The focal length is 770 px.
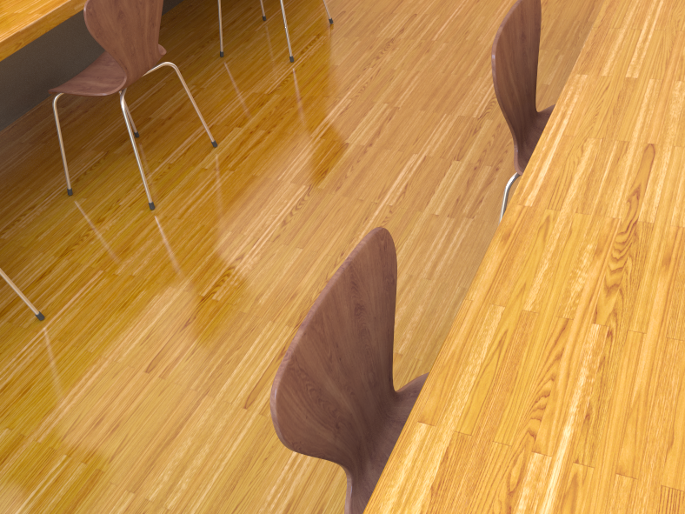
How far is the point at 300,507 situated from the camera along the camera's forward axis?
1601 mm

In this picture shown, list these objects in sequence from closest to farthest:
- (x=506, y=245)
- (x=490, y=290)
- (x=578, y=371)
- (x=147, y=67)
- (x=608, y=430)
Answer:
1. (x=608, y=430)
2. (x=578, y=371)
3. (x=490, y=290)
4. (x=506, y=245)
5. (x=147, y=67)

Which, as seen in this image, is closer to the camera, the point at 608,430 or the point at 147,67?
the point at 608,430

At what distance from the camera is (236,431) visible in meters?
1.78

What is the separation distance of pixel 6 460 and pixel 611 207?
57.4 inches

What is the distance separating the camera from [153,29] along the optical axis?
8.14ft

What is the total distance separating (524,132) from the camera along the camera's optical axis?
1851mm

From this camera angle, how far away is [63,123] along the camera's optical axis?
3186mm

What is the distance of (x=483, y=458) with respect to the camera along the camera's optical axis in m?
0.92

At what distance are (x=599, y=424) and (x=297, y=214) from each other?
162 centimetres

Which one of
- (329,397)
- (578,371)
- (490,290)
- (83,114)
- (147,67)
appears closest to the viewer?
(578,371)

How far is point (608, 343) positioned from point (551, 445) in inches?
7.6

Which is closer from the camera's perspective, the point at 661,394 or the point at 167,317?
the point at 661,394

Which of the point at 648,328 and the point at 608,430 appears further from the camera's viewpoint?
the point at 648,328

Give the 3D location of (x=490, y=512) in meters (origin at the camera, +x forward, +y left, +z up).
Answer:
(0.86, -0.17, -0.29)

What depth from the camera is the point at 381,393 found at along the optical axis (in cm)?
122

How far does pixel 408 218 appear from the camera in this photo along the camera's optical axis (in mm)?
2360

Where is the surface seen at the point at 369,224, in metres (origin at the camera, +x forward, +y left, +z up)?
(2.36, -0.08, 0.10)

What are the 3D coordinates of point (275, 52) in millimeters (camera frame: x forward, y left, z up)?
(3472, 297, 910)

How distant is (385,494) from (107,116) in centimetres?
265

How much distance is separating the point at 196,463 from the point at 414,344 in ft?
1.99

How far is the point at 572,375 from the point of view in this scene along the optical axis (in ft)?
3.31

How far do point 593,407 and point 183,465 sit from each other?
41.6 inches
